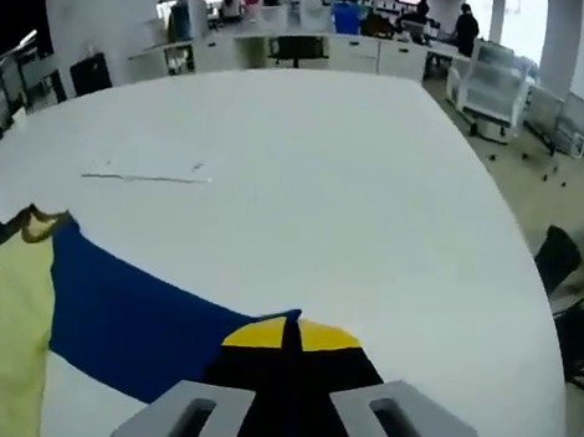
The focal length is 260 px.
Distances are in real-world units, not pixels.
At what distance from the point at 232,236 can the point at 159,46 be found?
2519 mm

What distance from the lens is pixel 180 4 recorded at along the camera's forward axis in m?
1.545

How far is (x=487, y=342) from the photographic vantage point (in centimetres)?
17.6

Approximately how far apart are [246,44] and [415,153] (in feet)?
7.584

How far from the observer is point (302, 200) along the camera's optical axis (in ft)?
1.044

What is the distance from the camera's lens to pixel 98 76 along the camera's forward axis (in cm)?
181.4

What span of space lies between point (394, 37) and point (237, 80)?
1.709 metres

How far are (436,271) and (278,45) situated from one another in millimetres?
3036

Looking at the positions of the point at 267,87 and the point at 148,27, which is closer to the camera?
the point at 267,87

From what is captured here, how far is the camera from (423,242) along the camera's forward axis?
265 mm

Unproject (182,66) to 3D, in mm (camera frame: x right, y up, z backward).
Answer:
(-1576, 2147, -3057)

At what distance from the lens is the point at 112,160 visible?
0.411m

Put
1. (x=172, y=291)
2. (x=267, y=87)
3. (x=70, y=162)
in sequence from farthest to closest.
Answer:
1. (x=267, y=87)
2. (x=70, y=162)
3. (x=172, y=291)

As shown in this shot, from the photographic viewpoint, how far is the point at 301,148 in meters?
0.404

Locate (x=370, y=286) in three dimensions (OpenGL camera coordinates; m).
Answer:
(0.073, -0.064, -0.234)

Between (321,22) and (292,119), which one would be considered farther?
(321,22)

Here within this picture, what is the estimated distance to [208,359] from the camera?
0.607 ft
